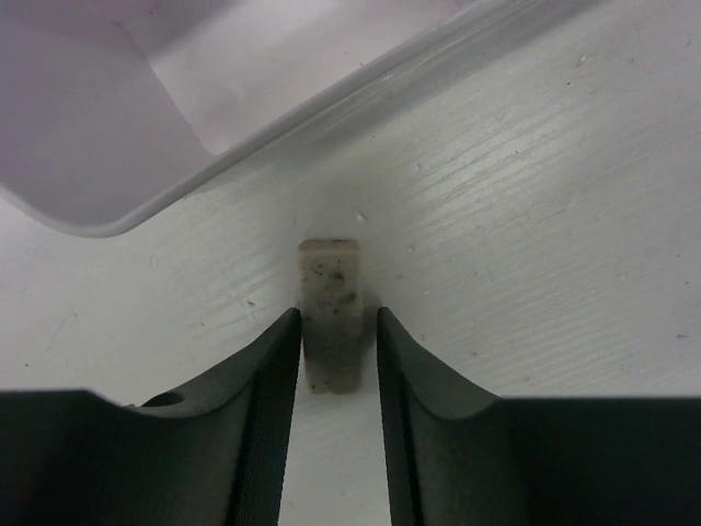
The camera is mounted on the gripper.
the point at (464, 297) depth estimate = 0.148 meters
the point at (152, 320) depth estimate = 0.153 meters
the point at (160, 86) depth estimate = 0.120 meters
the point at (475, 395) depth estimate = 0.074 meters
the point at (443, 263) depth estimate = 0.144 meters
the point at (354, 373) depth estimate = 0.146 meters
